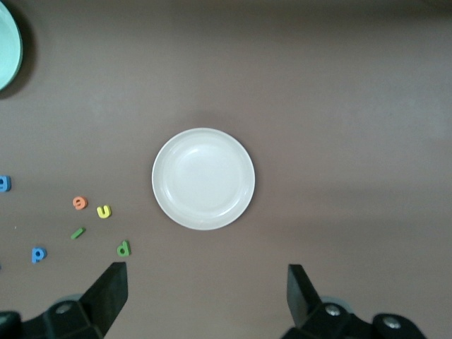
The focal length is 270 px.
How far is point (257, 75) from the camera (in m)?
0.523
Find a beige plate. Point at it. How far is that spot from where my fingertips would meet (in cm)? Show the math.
Where the fingertips would meet: at (209, 270), depth ≈ 16.4 cm
Beige plate: at (203, 179), depth ≈ 54.7 cm
Ahead = object depth − fingertip depth = 54.7 − 16.4 = 38.3 cm
Right of the fingertips ≈ -3.7 cm
Down from the fingertips ≈ -4.2 cm
Straight-line distance = √(ahead² + right² + down²) = √(38.3² + (-3.7)² + (-4.2)²) = 38.7 cm
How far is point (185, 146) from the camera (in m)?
0.537
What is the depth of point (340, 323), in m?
0.097
